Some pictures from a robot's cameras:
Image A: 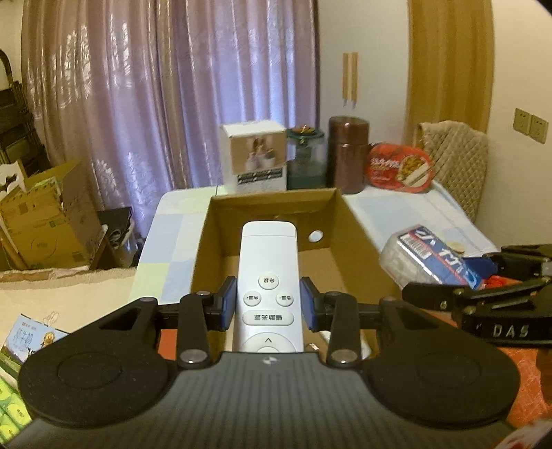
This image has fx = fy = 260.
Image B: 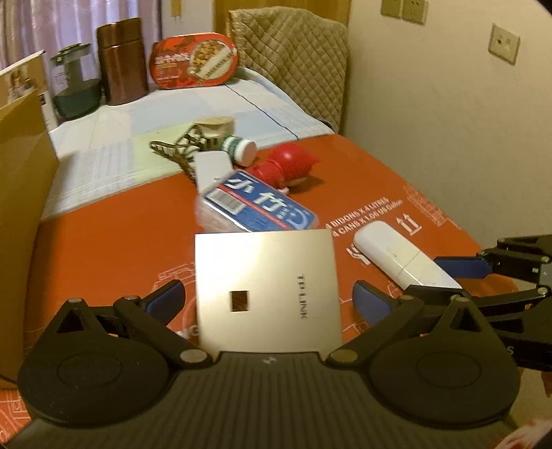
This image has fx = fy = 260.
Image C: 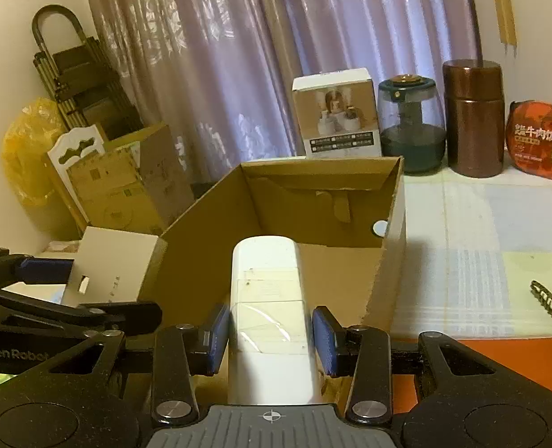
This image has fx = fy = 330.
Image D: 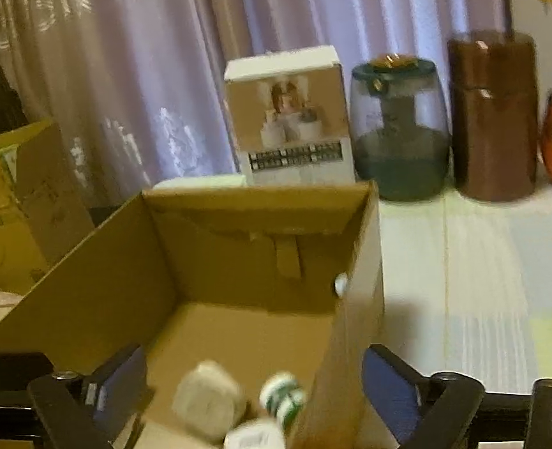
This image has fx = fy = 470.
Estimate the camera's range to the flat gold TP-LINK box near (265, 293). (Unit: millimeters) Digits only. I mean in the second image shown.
134
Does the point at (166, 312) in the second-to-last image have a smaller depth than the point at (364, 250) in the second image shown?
no
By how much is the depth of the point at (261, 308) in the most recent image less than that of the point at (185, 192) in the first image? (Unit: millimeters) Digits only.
265
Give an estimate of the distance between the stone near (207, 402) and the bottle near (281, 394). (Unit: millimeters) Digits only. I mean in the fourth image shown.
52
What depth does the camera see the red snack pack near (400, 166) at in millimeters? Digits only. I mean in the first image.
649
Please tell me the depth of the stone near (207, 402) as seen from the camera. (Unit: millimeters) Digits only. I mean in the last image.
314
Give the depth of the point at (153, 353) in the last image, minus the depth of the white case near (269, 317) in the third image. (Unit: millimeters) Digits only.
277
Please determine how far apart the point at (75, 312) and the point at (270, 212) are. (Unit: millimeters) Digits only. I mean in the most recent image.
172
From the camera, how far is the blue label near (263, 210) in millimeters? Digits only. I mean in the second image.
187
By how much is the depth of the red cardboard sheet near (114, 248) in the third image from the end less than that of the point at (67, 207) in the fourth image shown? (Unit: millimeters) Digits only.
1012
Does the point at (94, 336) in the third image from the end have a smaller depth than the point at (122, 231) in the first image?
yes
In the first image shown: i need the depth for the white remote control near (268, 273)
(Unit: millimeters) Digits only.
142
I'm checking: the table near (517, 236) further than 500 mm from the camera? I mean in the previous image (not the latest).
no
